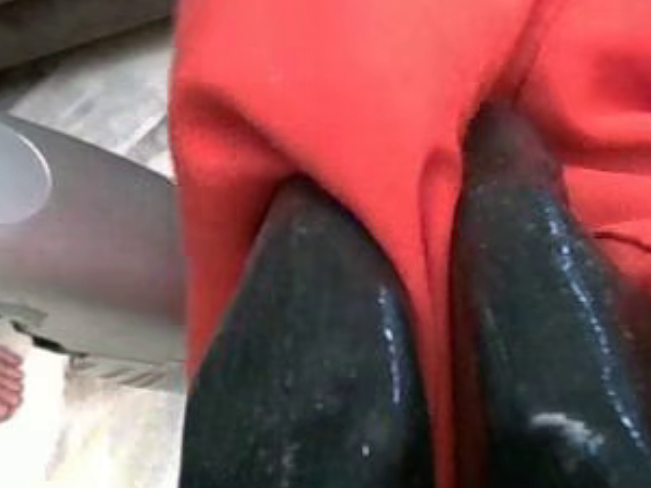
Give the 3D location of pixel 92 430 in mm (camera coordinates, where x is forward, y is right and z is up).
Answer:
(1036, -277, -219)

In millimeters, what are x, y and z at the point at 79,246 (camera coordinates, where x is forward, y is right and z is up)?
(315, -89, 0)

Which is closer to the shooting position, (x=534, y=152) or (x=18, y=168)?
(x=534, y=152)

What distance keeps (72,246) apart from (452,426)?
0.268 meters

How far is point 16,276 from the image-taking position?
0.300 metres

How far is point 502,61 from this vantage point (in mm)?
88

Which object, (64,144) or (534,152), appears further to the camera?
(64,144)

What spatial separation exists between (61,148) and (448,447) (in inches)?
11.28

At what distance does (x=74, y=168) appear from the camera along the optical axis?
1.056ft

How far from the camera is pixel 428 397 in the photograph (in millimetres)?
63

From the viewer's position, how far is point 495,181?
0.229ft

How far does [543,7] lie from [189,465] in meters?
0.064

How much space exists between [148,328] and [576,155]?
0.911 feet

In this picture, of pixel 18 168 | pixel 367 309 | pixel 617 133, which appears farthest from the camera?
pixel 18 168

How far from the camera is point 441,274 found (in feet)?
0.218

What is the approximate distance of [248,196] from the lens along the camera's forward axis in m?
0.077

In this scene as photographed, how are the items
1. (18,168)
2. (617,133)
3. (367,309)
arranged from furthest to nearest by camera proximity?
(18,168), (617,133), (367,309)

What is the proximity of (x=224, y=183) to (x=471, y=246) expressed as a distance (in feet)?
0.080

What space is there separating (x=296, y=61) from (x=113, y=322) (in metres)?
0.280

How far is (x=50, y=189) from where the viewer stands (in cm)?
30.8

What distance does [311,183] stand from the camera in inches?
2.74

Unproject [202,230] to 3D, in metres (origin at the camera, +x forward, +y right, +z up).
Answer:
(0.083, -0.012, 0.001)
